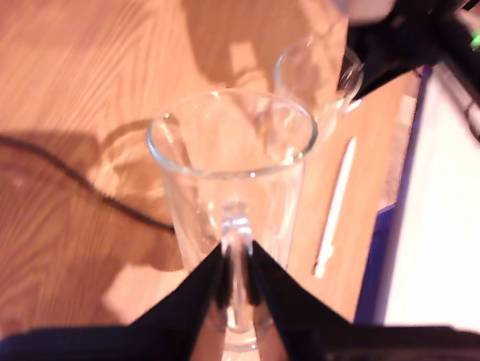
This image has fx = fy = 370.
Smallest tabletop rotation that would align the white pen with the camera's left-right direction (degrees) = 71 deg
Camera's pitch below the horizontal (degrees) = 72 deg
